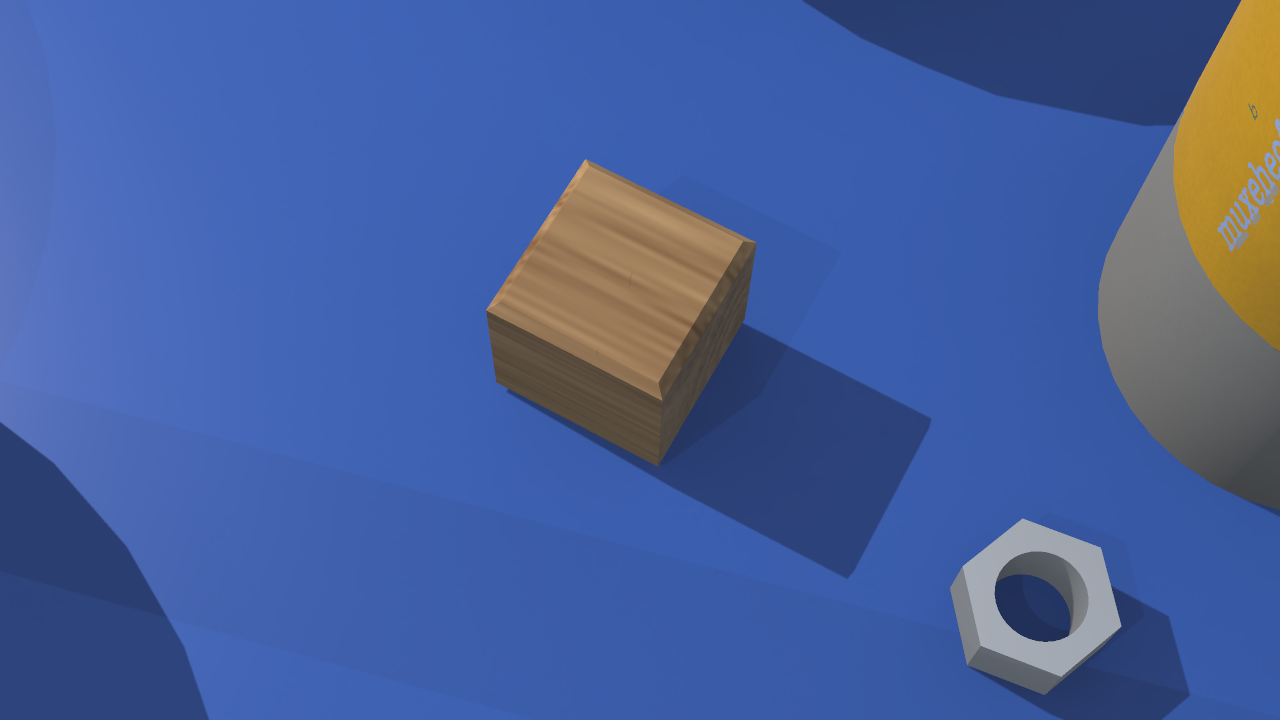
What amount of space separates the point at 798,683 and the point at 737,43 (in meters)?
0.105

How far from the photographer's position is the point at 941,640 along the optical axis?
0.249m

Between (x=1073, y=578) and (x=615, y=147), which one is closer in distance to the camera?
(x=1073, y=578)

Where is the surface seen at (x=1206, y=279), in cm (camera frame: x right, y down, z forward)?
(7.2, -1.0, 22.8)

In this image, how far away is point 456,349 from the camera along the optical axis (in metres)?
0.266

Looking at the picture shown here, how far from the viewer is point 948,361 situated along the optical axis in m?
0.266

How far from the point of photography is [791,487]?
10.14 inches

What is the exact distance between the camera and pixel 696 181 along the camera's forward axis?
0.278 meters

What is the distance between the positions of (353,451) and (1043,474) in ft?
0.327

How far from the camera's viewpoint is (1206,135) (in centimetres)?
22.1

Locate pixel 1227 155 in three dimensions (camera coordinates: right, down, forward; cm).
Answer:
(7.0, -2.4, 21.4)

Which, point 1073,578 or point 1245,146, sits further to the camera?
point 1073,578

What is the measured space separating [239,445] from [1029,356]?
117 mm

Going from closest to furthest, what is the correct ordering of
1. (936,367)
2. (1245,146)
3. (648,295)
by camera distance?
(1245,146)
(648,295)
(936,367)

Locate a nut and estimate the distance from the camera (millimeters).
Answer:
(1059, 569), 247 millimeters

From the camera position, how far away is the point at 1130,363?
25.8 centimetres

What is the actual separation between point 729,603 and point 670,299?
44mm

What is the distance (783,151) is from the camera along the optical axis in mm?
281
